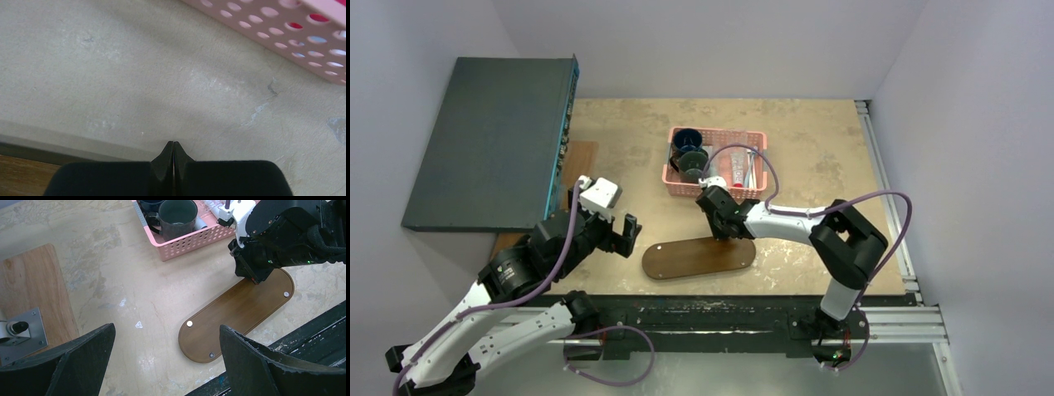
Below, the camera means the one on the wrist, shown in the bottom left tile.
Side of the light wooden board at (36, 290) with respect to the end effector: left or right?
left
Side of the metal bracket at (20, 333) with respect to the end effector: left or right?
left
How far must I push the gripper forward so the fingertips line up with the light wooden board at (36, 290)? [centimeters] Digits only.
22.3
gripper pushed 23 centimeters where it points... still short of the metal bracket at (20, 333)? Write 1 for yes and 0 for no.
0
